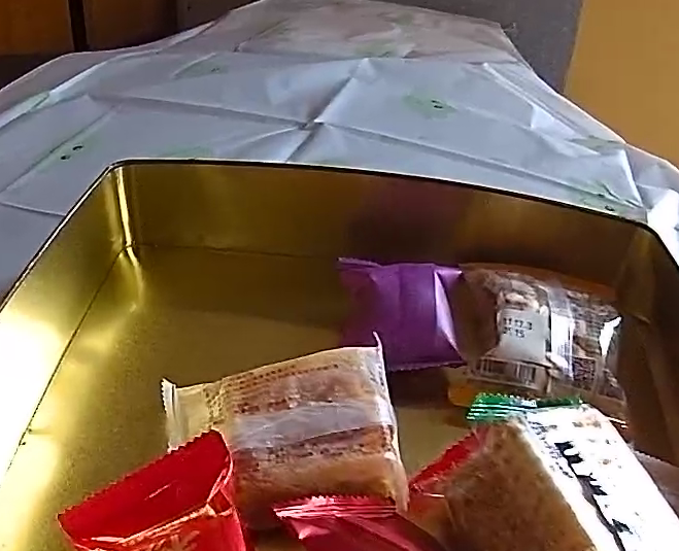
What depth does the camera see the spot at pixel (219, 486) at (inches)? 7.3 inches
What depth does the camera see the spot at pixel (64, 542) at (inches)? 7.4 inches
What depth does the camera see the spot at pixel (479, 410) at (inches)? 7.6 inches
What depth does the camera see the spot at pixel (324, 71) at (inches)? 20.9 inches
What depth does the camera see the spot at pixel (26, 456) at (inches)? 8.4 inches
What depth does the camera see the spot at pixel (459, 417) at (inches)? 9.7 inches
